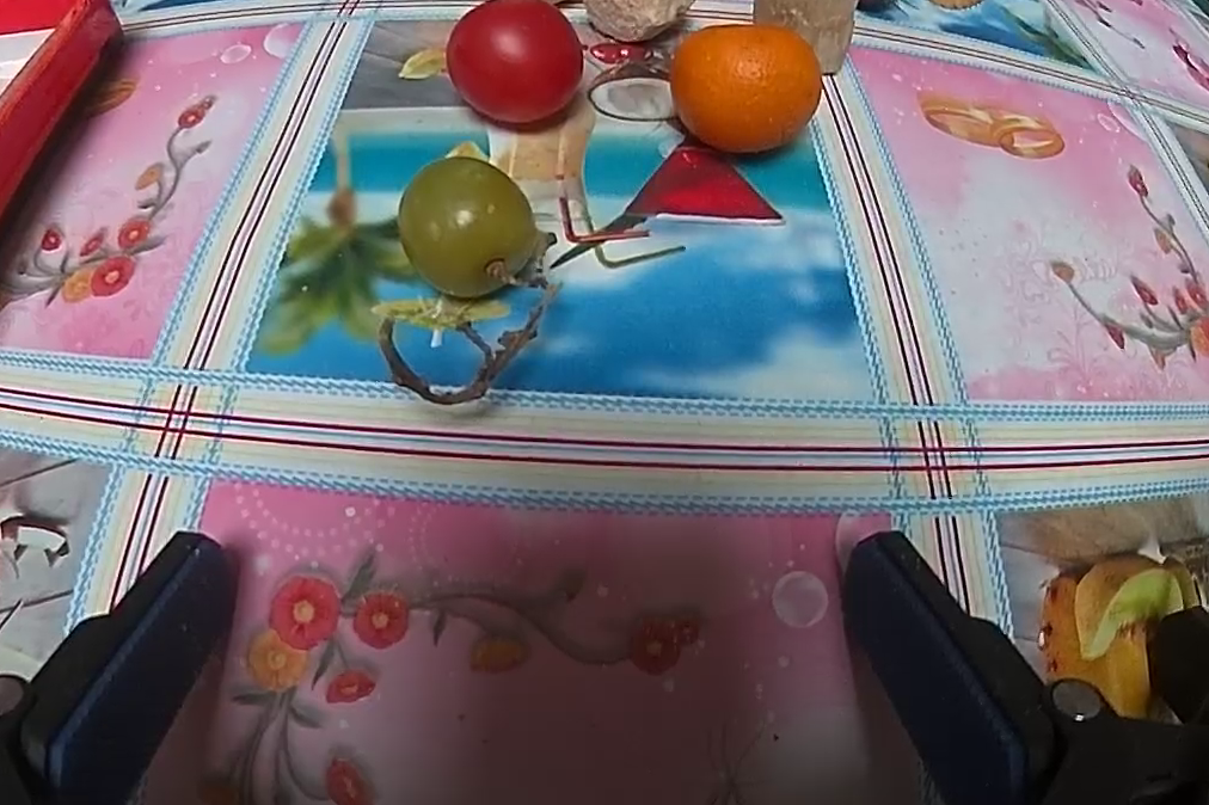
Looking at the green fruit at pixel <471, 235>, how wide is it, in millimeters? 26 millimetres
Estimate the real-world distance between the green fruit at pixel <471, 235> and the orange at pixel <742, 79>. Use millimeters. 68 millimetres
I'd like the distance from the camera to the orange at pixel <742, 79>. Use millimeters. 146 millimetres
